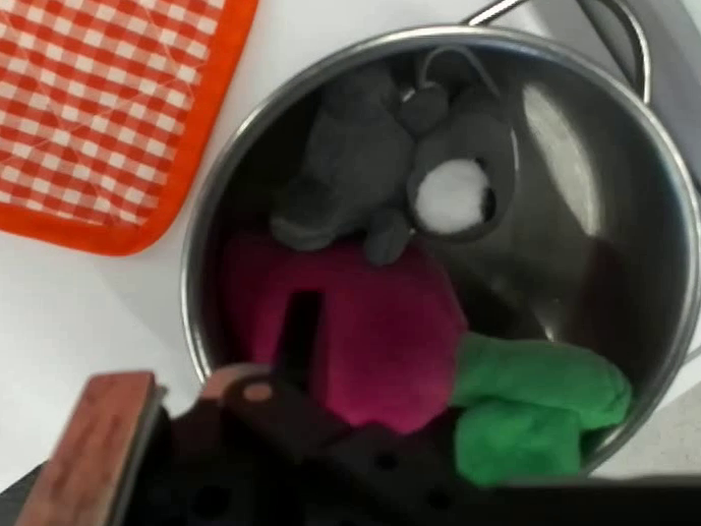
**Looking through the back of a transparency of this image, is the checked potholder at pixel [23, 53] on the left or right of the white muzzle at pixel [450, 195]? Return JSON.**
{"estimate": "right"}

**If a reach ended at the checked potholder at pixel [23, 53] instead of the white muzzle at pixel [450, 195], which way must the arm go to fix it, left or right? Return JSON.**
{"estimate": "right"}

